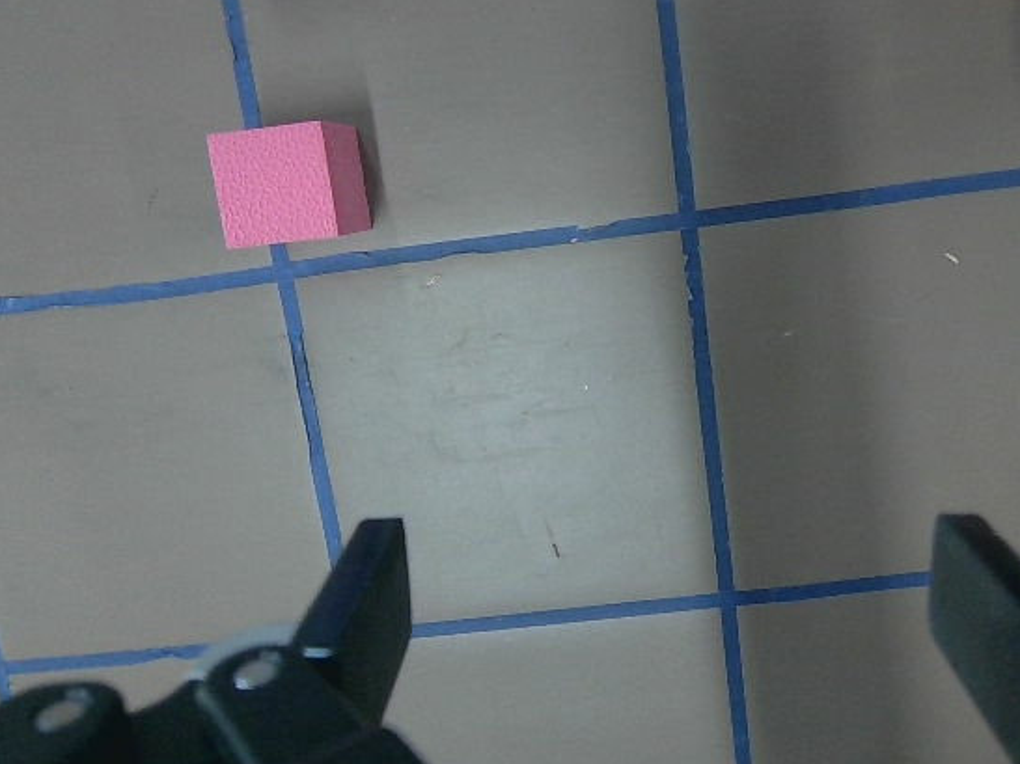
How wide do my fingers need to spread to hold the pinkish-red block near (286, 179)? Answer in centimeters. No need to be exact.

roughly 8 cm

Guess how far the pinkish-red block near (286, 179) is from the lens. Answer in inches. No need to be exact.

It's about 17 in away.

